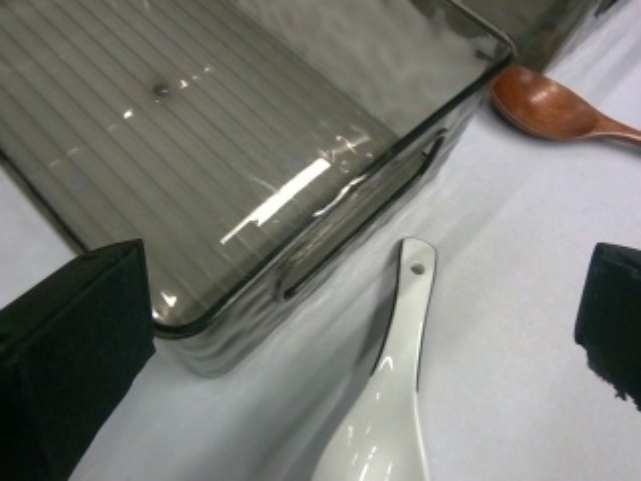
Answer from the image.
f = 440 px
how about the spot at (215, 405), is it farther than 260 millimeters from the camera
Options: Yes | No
No
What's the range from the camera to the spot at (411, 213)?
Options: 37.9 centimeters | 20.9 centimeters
20.9 centimeters
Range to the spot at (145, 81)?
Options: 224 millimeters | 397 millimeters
224 millimeters
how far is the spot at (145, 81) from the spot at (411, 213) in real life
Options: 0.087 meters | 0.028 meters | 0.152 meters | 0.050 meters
0.152 meters
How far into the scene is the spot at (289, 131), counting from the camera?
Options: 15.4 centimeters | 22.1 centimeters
22.1 centimeters
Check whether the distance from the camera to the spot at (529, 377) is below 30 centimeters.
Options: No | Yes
Yes
